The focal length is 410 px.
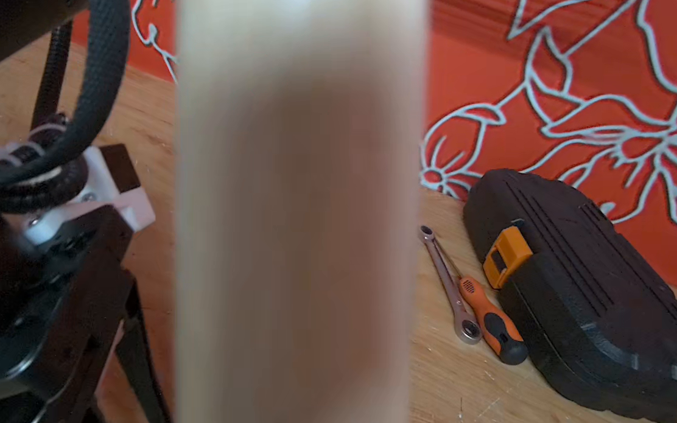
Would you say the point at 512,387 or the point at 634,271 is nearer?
the point at 512,387

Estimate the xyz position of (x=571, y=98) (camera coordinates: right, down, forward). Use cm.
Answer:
(26.7, -12.4, 52.1)

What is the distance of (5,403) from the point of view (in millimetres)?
107

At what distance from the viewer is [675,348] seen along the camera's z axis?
0.366 metres

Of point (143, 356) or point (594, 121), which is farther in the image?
point (594, 121)

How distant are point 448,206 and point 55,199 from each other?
0.484 m

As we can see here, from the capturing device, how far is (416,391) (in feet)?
1.076

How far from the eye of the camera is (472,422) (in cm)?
32.8

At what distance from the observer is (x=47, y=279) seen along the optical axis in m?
0.118

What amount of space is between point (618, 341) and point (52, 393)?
1.248 ft

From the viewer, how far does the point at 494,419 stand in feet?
1.111

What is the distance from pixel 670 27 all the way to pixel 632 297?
0.271 metres

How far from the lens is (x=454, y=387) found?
0.346 meters

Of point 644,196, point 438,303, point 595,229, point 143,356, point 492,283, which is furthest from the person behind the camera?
point 644,196

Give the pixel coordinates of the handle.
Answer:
(295, 222)

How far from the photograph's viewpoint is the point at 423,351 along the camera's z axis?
361mm

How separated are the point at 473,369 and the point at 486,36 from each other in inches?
13.53

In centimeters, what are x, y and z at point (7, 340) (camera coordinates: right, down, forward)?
(-9.3, 3.4, 10.3)
